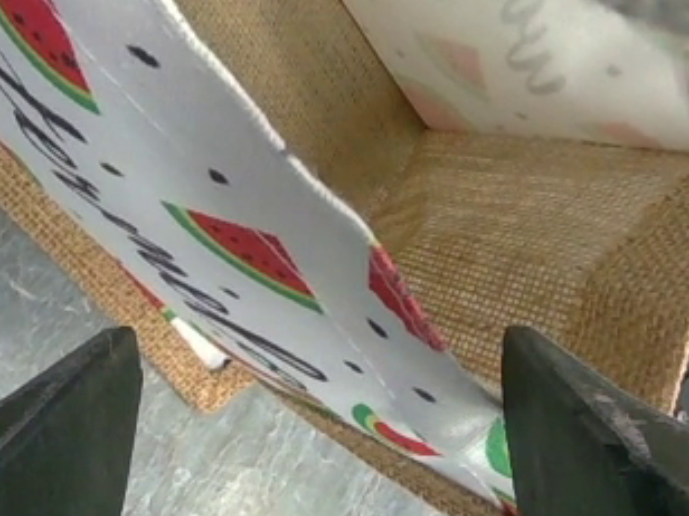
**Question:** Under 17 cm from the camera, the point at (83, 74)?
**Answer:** yes

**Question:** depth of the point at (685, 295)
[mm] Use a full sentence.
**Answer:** The point at (685, 295) has a depth from the camera of 189 mm.

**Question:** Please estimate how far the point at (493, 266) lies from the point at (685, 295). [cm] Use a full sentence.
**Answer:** The direct distance between the point at (493, 266) and the point at (685, 295) works out to 5.4 cm.

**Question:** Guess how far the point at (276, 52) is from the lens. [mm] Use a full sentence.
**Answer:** The camera sees the point at (276, 52) at a depth of 282 mm.

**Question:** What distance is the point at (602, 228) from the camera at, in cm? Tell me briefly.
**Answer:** The depth of the point at (602, 228) is 22.1 cm.

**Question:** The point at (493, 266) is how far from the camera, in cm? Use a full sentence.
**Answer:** The distance between the lens and the point at (493, 266) is 23.1 cm.

